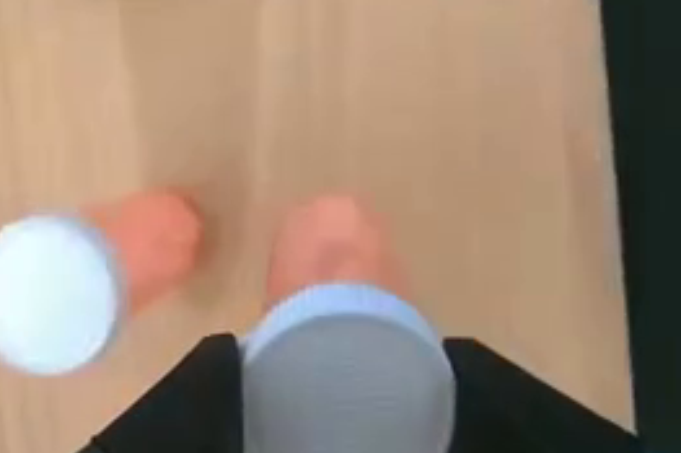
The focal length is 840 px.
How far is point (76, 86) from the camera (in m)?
0.185
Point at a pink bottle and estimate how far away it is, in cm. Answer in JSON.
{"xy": [335, 353], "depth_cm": 9.1}
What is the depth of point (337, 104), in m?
0.174
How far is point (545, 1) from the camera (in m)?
0.164
